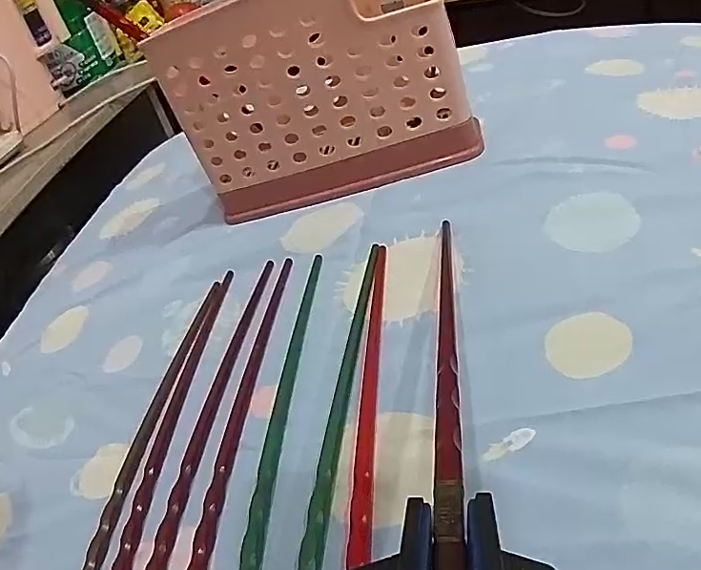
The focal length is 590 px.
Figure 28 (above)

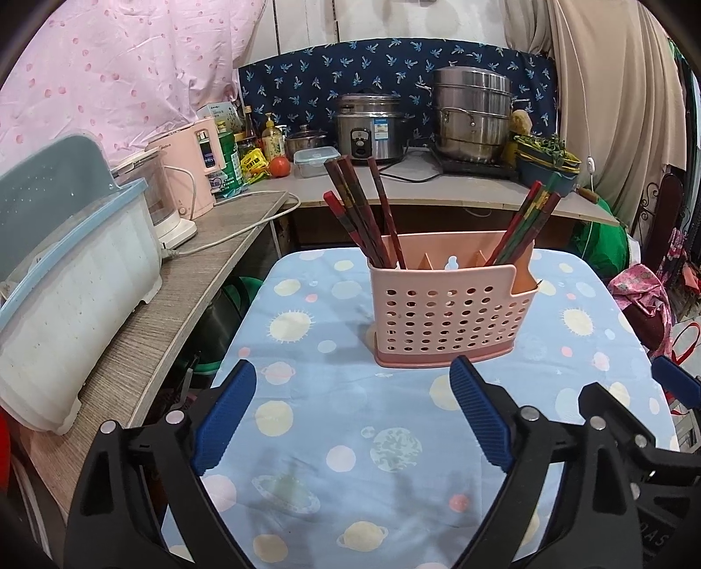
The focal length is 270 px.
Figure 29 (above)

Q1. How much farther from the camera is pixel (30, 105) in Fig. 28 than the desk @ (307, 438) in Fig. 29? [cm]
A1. 52.6 cm

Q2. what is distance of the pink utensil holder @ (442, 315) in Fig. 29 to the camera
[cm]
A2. approx. 25.2 cm

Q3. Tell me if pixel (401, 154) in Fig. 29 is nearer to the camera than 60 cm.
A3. no

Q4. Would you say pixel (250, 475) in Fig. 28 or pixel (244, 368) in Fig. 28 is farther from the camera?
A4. pixel (244, 368) in Fig. 28

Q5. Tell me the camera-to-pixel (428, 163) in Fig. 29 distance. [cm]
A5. approx. 88.3 cm

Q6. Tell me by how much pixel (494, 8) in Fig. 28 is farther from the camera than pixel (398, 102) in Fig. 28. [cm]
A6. approx. 39.8 cm

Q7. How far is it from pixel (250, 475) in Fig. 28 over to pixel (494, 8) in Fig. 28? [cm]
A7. approx. 73.0 cm

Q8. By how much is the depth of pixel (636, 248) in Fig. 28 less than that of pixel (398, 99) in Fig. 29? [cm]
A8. 52.7 cm

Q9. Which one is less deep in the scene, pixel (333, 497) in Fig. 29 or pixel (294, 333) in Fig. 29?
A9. pixel (333, 497) in Fig. 29

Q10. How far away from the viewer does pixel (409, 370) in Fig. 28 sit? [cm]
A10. approx. 24.2 cm

